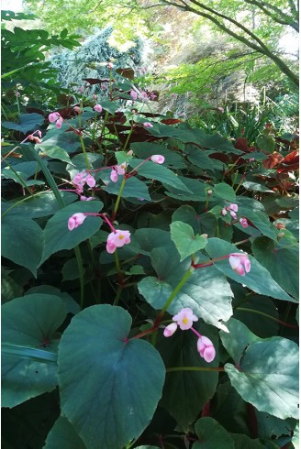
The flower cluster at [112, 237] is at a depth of 64.7cm.
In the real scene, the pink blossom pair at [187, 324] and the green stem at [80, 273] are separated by 22.1cm, point to point.
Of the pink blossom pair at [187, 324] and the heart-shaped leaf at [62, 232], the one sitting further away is the heart-shaped leaf.
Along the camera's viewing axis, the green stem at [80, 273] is 77.9cm out.
